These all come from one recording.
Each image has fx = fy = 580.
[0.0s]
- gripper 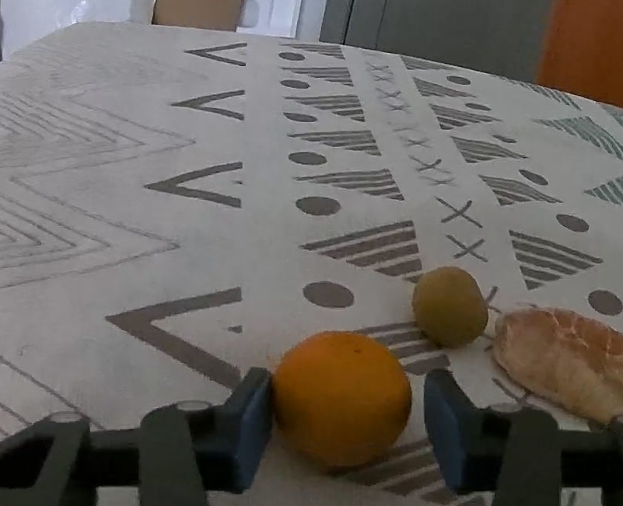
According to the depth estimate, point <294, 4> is 148.7 cm from the camera.
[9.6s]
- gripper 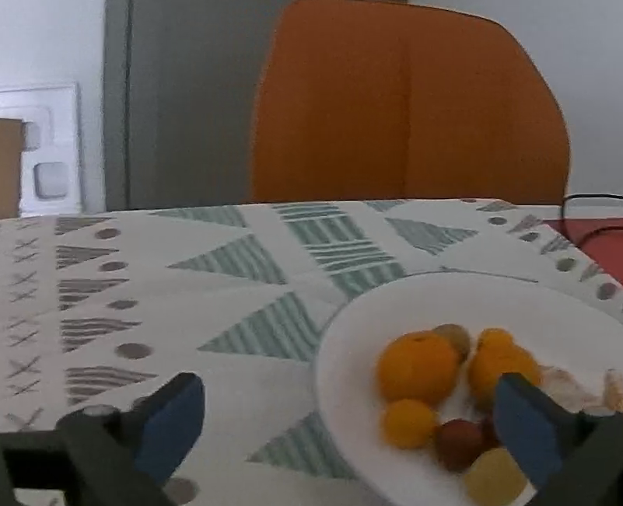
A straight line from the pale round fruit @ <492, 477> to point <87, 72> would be 152.2 cm long.
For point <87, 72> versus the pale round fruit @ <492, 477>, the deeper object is point <87, 72>.
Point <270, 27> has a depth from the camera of 154.3 cm.
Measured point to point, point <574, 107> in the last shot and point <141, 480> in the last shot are 118.2 cm apart.
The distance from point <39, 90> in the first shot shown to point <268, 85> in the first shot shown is 13.8 cm.
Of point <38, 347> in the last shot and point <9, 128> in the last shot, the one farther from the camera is point <9, 128> in the last shot.
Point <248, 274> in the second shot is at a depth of 38.1 cm.
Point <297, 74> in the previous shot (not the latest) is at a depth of 36.4 cm.
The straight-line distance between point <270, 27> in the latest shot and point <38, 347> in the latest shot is 142.6 cm.
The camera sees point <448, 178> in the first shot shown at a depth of 28.0 cm.
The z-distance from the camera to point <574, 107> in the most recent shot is 106.6 cm.
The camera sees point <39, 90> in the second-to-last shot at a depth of 30.1 cm.
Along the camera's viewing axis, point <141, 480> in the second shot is 7.6 cm out.
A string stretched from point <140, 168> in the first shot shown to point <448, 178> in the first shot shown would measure 14.8 cm.
